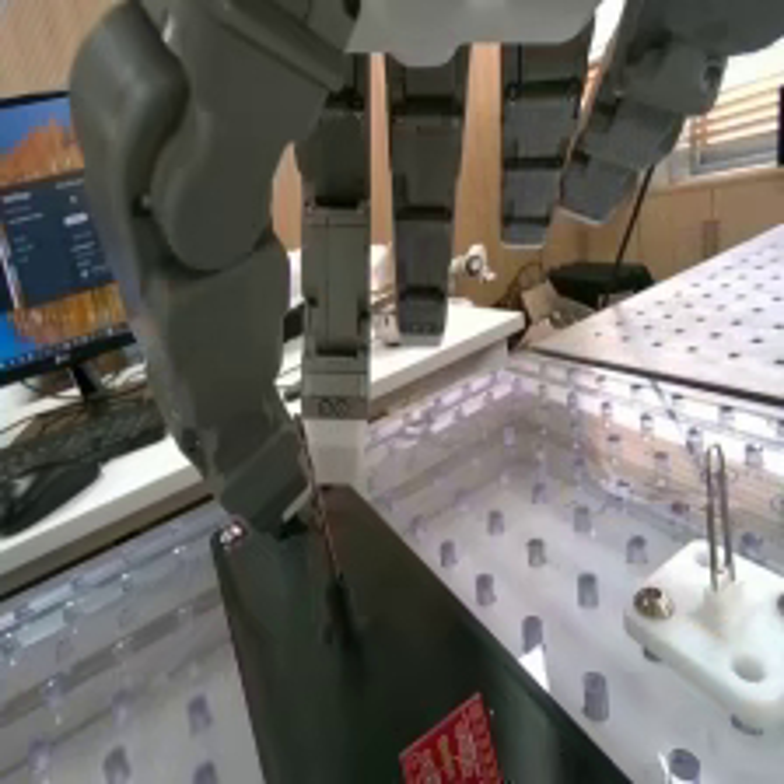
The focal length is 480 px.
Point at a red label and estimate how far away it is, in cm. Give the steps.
Position in the image: (460, 750)
Edges: (403, 758), (489, 738)
Size in the image = √((489 − 403)² + (758 − 738)²) = 88 px
True size ≈ 1.9 cm
Depth = focal length × true size ÷ size in the image = 480 × 1.9 ÷ 88 = 10.4 cm
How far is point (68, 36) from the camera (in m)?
2.067
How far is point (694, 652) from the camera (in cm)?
12.2
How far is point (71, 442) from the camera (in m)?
0.673
